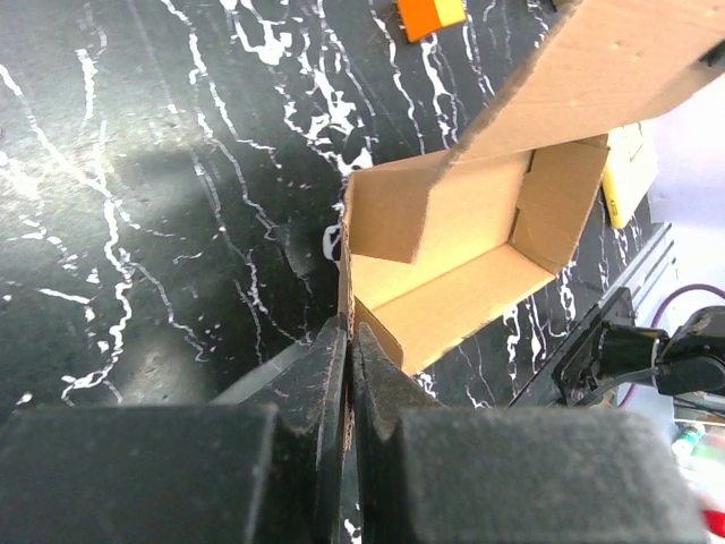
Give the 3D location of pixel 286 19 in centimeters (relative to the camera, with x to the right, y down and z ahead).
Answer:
(-3.7, -13.9, 24.0)

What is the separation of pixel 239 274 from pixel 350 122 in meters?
0.117

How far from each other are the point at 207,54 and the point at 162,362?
0.147 m

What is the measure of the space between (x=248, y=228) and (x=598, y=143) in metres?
0.219

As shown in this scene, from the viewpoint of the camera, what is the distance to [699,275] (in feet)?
2.188

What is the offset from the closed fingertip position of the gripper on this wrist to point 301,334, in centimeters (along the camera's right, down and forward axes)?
(-2.8, 1.5, 10.2)

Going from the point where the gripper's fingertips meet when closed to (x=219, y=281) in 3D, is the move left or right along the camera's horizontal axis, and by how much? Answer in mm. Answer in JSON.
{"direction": "left", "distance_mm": 65}

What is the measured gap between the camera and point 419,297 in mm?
262

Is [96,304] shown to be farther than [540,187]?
No

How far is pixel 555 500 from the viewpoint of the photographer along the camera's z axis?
29 mm

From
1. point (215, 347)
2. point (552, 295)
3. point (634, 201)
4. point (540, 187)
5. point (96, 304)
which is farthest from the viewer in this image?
point (634, 201)

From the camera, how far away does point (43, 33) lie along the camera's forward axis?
6.74 inches

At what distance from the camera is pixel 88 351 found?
18.3 centimetres

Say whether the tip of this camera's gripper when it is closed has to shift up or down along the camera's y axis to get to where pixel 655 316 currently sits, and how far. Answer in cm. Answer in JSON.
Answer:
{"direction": "down", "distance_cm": 4.1}

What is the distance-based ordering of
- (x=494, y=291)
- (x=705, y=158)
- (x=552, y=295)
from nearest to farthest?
(x=494, y=291) < (x=552, y=295) < (x=705, y=158)

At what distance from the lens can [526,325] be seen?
1.339ft

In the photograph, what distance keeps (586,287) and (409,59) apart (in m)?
0.331

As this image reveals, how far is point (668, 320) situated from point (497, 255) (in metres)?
0.546

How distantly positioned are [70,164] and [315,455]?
183 mm

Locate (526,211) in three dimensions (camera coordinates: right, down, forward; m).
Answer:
(0.122, -0.045, 0.315)

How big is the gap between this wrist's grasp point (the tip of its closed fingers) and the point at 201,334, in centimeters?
9.7

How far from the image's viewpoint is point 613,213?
1.691ft

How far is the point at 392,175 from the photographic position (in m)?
0.175

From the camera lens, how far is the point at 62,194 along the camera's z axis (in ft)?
0.579

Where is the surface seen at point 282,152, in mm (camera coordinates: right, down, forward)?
(-39, -66, 241)

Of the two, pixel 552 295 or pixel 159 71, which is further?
pixel 552 295

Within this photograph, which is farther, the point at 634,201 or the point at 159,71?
the point at 634,201
